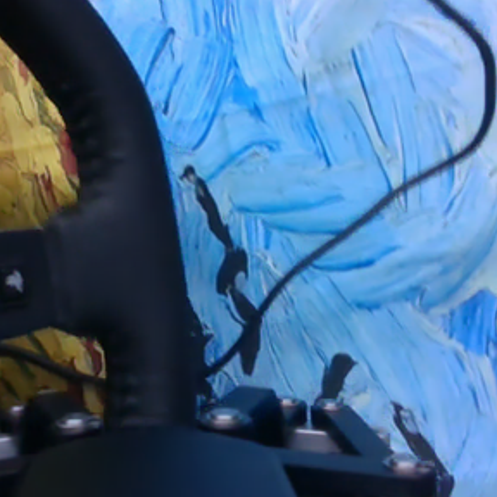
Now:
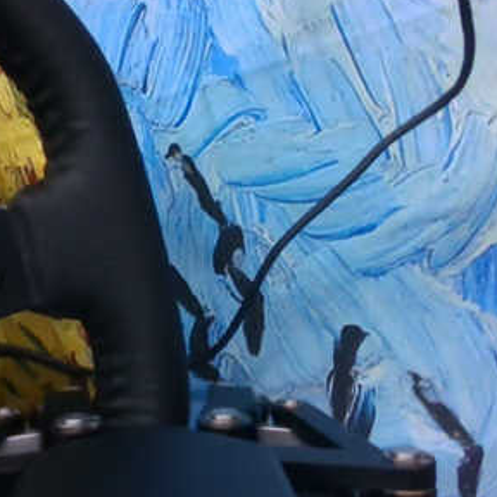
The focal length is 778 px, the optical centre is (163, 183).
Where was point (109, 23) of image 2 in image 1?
[137, 44]
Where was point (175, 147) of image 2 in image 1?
[190, 169]
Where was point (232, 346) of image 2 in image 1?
[228, 365]
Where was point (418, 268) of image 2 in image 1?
[410, 305]
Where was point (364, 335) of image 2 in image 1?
[354, 364]
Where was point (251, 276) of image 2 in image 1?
[253, 302]
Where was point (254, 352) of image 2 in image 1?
[247, 372]
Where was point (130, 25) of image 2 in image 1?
[157, 47]
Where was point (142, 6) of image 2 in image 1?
[171, 30]
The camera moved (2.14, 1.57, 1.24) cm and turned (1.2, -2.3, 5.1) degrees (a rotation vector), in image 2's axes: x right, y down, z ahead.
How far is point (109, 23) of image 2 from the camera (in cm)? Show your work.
In image 1: (137, 44)
Lens distortion: small
Corrected for the turn = (137, 44) rotated by (-1.2, 2.3, -5.1) degrees = (157, 62)
Disparity in x = 157 - 109 = 48 px
Pixels from centre = 157 - 163 = -6 px
Depth = (focal length * move right - pixels from centre * move ahead) / disparity = (778 * 2.14 - (-6) * 1.24) / 48 = (1664.92 - (-7.44)) / 48 = 1672.36 / 48 = 34.8 cm
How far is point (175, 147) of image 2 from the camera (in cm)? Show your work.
In image 1: (190, 169)
Lens distortion: small
Corrected for the turn = (190, 169) rotated by (-1.2, 2.3, -5.1) degrees = (221, 182)
Disparity in x = 221 - 175 = 46 px
Pixels from centre = 221 - 163 = 58 px
Depth = (focal length * move right - pixels from centre * move ahead) / disparity = (778 * 2.14 - 58 * 1.24) / 46 = (1664.92 - 71.92) / 46 = 1593 / 46 = 34.6 cm
